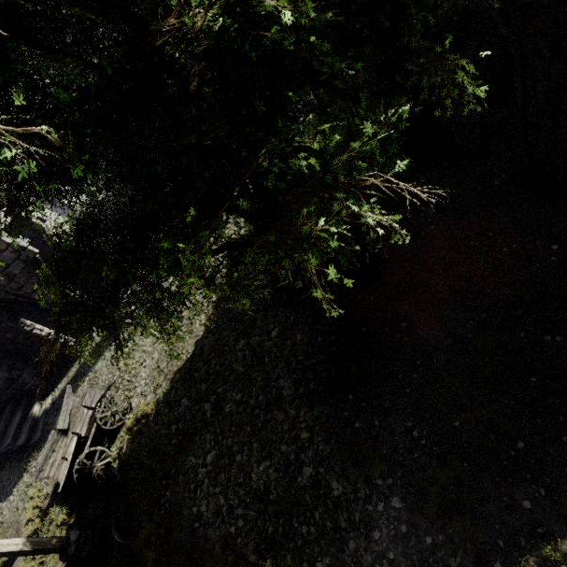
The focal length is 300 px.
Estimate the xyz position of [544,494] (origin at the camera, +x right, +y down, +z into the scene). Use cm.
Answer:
(413, 335, 466)

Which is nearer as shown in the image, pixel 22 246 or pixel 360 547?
pixel 360 547

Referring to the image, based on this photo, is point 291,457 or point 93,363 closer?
point 291,457

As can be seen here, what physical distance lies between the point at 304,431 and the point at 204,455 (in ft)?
10.7

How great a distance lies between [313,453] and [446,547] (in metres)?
2.87

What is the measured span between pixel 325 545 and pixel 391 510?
154 centimetres

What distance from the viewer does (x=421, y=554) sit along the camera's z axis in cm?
505

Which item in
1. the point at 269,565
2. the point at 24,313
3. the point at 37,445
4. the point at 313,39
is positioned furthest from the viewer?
the point at 24,313

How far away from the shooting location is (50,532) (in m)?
9.90

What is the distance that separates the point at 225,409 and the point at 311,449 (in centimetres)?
310

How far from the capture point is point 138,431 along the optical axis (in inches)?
405

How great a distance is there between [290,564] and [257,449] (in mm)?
2378

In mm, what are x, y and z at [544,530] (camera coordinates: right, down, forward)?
(3960, 3748, 4453)

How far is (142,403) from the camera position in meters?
10.7

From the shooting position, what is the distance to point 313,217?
2632 millimetres

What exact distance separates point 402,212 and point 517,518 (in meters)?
7.63

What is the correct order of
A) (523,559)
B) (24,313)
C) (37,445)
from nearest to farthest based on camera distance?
1. (523,559)
2. (37,445)
3. (24,313)

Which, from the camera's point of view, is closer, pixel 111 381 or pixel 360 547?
pixel 360 547

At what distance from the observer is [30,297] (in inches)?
493

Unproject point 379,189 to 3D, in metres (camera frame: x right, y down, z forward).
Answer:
(3.42, -3.32, 10.58)

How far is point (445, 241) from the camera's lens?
8.05 m

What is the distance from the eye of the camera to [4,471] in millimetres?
13269

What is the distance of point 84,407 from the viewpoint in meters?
11.3
